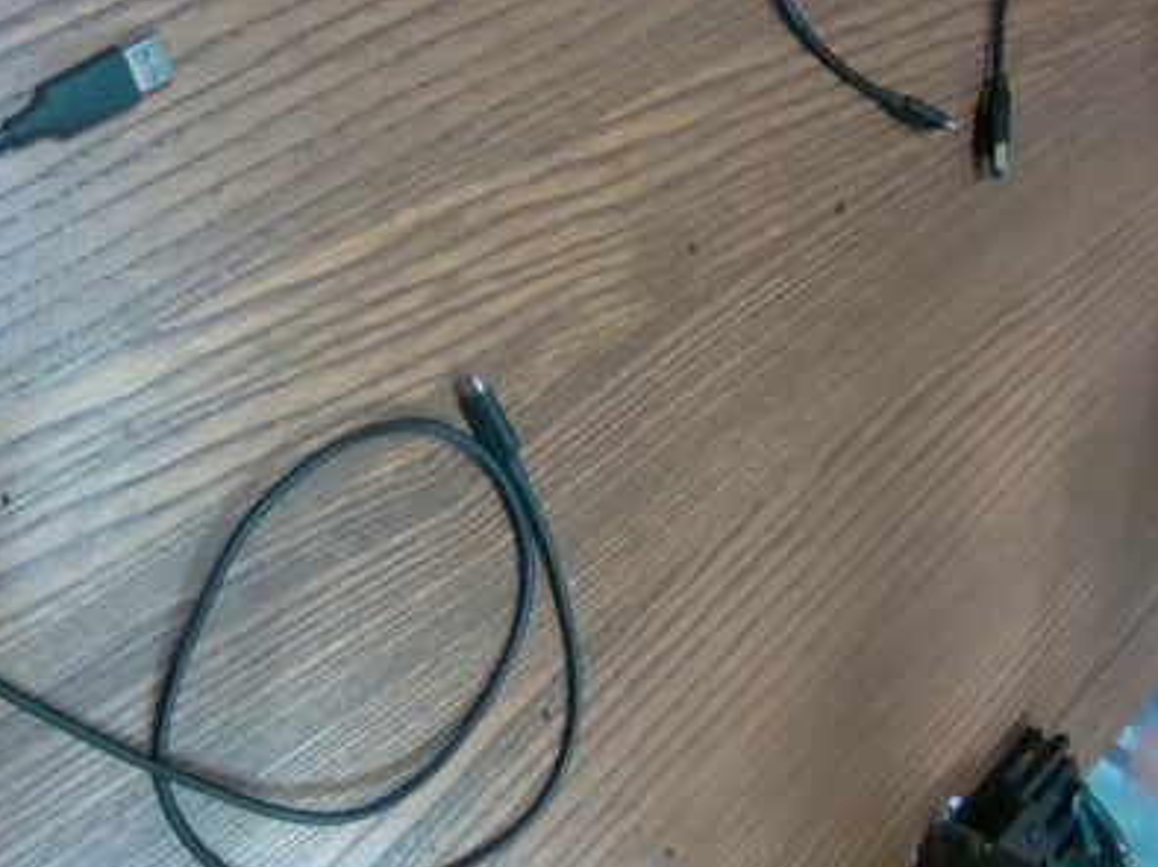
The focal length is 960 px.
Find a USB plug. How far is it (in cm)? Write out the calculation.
Position in the image: (95, 89)
Edges: (8, 133), (169, 53)
Apparent span = sqrt((169 - 8)**2 + (133 - 53)**2) = 180 px
True span ~ 4.9 cm
Distance = focal length * true span / apparent span = 960 * 4.9 / 180 = 26.1 cm
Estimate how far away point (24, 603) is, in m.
0.258
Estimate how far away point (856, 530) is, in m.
0.427
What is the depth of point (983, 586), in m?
0.476
